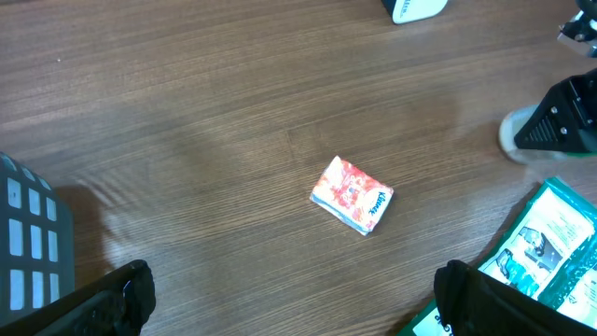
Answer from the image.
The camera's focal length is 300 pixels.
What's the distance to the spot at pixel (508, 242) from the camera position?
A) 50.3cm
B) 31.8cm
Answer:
B)
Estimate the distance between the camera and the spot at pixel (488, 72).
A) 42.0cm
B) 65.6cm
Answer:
A)
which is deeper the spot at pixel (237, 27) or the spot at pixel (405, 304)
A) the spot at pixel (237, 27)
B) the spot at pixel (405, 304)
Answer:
A)
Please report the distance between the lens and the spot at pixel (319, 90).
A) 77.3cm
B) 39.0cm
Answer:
B)
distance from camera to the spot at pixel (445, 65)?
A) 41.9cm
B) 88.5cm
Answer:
A)
